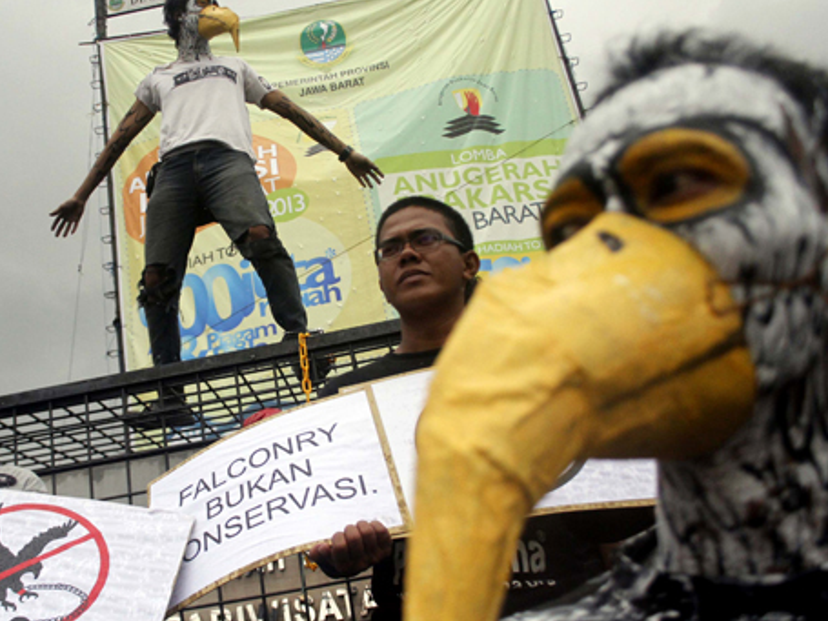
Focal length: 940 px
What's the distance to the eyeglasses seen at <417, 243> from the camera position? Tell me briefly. I'd say 1.74m.
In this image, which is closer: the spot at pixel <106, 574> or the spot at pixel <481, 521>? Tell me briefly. Going with the spot at pixel <481, 521>.
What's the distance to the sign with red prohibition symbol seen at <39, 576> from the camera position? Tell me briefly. About 1.66m.
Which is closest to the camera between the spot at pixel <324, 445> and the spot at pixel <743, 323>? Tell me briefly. The spot at pixel <743, 323>, I think.
